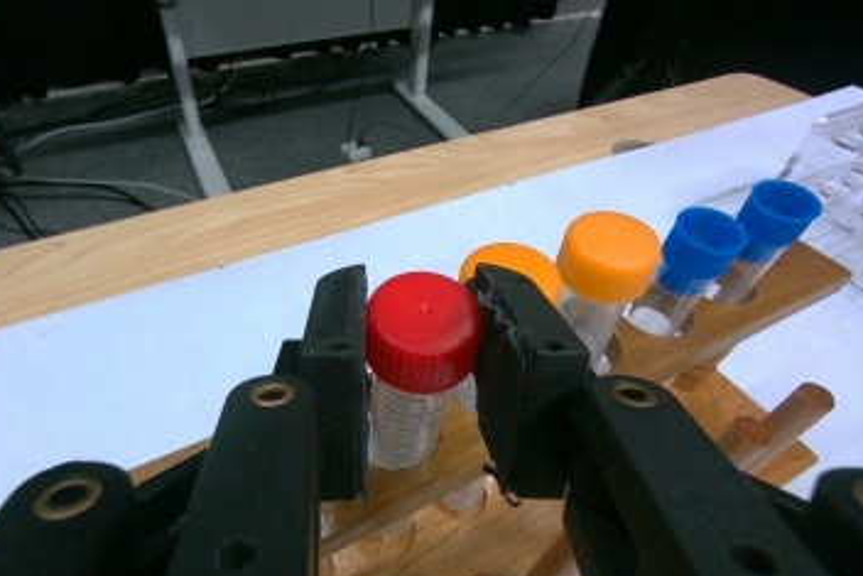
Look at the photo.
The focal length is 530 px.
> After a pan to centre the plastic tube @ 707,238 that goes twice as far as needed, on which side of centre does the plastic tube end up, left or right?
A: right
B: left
B
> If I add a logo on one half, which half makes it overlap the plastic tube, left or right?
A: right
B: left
A
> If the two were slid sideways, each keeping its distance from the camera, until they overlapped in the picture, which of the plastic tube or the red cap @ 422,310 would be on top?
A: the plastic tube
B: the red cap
B
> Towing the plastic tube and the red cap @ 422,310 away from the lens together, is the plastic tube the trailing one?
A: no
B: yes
A
